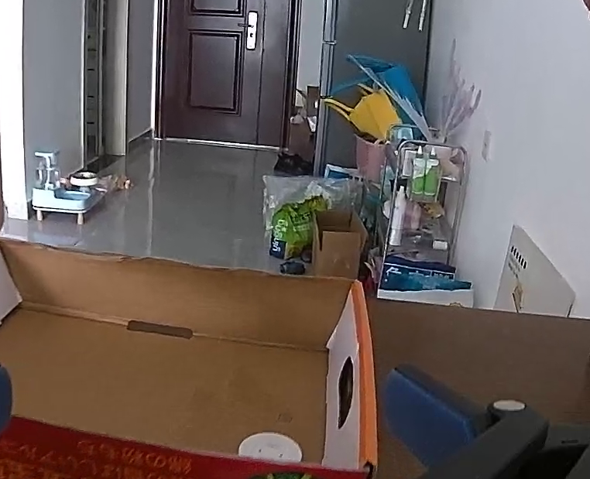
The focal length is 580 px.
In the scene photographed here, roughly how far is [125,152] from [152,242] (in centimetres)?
158.0

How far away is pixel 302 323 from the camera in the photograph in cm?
48.4

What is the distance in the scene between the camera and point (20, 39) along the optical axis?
8.051 feet

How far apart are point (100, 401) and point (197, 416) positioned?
0.074 m

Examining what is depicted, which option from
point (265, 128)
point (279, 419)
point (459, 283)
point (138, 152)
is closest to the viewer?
point (279, 419)

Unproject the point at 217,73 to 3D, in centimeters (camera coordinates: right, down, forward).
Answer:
(-61.9, -138.8, 464.6)

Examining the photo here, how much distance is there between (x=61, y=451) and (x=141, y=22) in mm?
4391

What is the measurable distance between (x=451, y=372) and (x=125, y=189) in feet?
10.736

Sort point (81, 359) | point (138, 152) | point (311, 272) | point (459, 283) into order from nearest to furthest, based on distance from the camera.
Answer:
point (81, 359), point (459, 283), point (311, 272), point (138, 152)

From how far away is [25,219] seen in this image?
283.4cm

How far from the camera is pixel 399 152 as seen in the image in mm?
1975

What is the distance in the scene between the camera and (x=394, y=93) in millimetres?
2418

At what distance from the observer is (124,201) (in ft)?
10.796

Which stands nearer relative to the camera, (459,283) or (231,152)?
(459,283)

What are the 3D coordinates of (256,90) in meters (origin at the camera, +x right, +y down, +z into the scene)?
(-0.300, -1.232, 4.685)

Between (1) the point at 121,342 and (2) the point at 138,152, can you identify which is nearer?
(1) the point at 121,342

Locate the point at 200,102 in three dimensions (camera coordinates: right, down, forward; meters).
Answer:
(-0.785, -1.161, 4.745)

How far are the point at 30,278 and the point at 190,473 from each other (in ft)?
0.991

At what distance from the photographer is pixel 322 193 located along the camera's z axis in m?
2.785

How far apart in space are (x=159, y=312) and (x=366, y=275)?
1.877 meters

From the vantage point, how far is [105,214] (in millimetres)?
3039

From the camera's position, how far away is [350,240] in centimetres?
226.4

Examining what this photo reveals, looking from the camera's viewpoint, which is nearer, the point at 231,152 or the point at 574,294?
the point at 574,294
